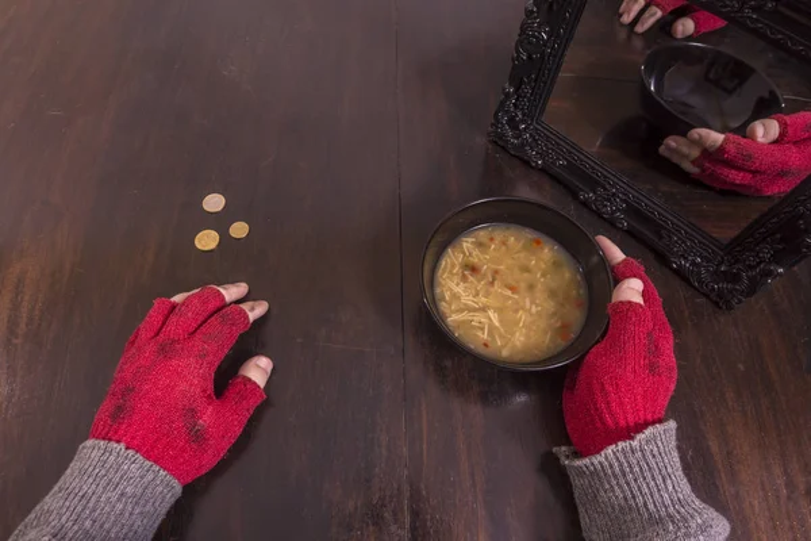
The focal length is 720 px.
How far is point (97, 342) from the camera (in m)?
0.61
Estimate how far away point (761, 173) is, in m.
0.59
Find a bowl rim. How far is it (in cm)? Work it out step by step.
Pixel: (464, 345)
Edge pixels: (453, 210), (565, 364)
Size in the image = sqrt((565 - 453)^2 + (364 - 210)^2) = 190 px
Physical size ≈ 14.7 cm
Distance from the camera = focal length * physical size / size in the image = 720 * 14.7 / 190 = 55.7 cm
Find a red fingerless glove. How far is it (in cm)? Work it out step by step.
Pixel: (179, 387)
Edge pixels: (157, 464), (208, 287)
Size in the image = sqrt((208 - 157)^2 + (464 - 287)^2) = 184 px
Physical size ≈ 14.4 cm
Distance from the camera = focal length * physical size / size in the image = 720 * 14.4 / 184 = 56.3 cm
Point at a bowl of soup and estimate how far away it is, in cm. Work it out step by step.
Pixel: (517, 283)
Edge pixels: (427, 242), (606, 325)
Size in the image = sqrt((606 - 427)^2 + (325 - 242)^2) = 197 px
Physical size ≈ 17.0 cm
Distance from the camera = focal length * physical size / size in the image = 720 * 17.0 / 197 = 62.1 cm
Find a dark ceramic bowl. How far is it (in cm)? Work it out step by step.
Pixel: (549, 229)
Edge pixels: (442, 221), (607, 315)
Size in the image = sqrt((607 - 442)^2 + (315 - 221)^2) = 190 px
Physical size ≈ 16.3 cm
Distance from the camera = focal length * physical size / size in the image = 720 * 16.3 / 190 = 61.8 cm
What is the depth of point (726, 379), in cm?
63.3
